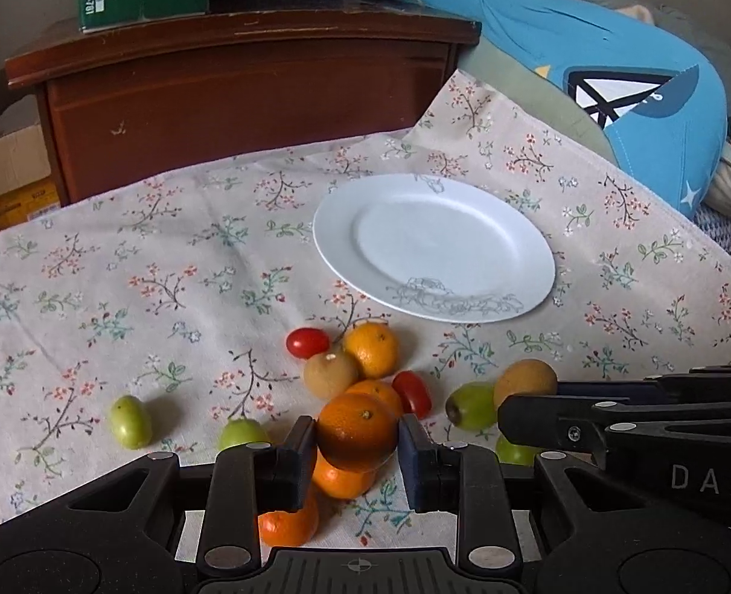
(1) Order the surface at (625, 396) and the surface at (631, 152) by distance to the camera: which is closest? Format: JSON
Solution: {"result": "surface at (625, 396)"}
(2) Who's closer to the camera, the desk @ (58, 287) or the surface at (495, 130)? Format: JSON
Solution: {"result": "desk @ (58, 287)"}
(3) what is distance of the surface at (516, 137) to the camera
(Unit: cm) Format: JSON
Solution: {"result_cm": 43.8}
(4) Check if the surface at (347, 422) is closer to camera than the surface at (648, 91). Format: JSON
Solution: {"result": true}
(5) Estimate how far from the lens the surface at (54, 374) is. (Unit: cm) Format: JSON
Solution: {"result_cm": 23.9}
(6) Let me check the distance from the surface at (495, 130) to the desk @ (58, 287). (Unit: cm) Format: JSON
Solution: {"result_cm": 45.9}
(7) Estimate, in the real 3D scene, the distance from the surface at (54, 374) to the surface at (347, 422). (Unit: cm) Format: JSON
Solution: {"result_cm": 22.0}
